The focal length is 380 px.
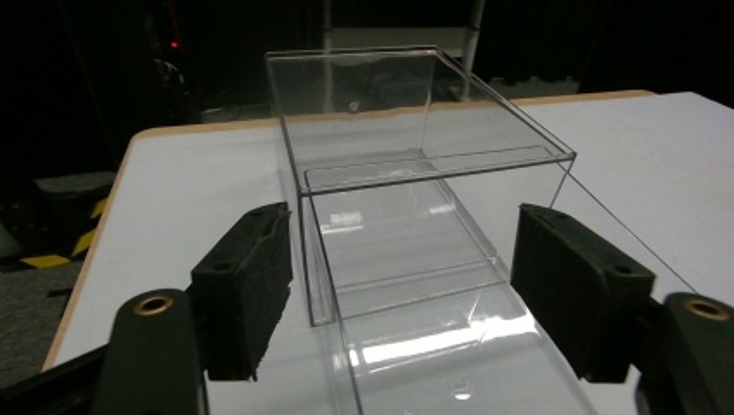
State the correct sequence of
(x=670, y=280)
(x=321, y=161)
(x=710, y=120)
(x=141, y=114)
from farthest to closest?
(x=141, y=114) → (x=710, y=120) → (x=321, y=161) → (x=670, y=280)

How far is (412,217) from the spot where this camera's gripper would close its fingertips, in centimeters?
22.3

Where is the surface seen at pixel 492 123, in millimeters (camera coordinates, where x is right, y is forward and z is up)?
(93, 278, 62)

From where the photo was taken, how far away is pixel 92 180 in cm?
110.1

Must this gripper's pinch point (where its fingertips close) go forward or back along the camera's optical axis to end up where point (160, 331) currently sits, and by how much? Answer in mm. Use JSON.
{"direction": "back", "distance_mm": 55}

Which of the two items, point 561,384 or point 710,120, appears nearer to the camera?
point 561,384

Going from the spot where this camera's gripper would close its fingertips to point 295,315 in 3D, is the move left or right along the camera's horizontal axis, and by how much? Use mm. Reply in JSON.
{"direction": "left", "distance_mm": 59}

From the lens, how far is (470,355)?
0.789 ft

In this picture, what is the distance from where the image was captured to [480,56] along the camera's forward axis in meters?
2.19

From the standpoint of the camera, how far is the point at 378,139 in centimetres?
39.3

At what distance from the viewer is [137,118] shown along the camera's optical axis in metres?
1.03

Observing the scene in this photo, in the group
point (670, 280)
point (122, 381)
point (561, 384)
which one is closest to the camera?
point (122, 381)

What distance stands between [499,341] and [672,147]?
38.7cm

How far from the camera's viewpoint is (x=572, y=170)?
15.98 inches

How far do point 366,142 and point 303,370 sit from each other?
237mm

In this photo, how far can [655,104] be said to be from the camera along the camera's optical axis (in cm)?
54.6

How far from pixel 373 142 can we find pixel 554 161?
0.710ft

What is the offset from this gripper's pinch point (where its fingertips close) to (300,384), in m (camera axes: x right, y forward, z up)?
(-0.049, 0.110, -0.098)

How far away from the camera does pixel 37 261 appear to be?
908mm

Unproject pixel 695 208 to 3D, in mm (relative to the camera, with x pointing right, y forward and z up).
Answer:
(322, 366, 0)

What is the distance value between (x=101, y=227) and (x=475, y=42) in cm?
213.9

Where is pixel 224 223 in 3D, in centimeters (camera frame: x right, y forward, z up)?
(-12.1, 31.8, -1.4)

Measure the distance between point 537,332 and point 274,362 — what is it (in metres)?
0.17

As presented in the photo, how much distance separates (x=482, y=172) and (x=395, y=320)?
0.12 m

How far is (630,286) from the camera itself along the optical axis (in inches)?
2.63

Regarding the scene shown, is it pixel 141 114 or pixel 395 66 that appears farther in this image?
pixel 141 114
